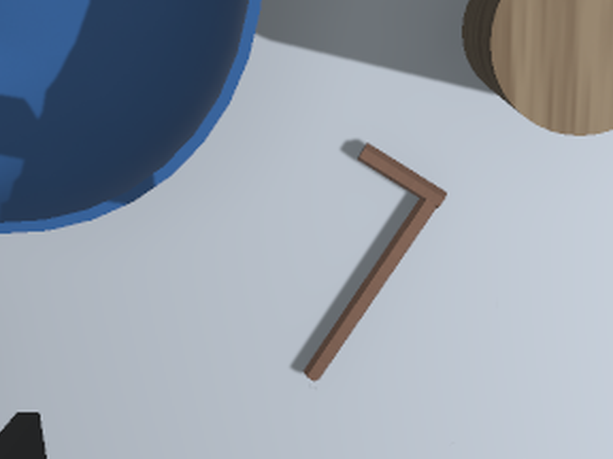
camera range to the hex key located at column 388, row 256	23.3 centimeters
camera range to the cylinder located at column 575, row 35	15.5 centimeters
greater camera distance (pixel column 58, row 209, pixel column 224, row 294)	pixel column 224, row 294
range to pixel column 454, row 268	23.8 centimeters
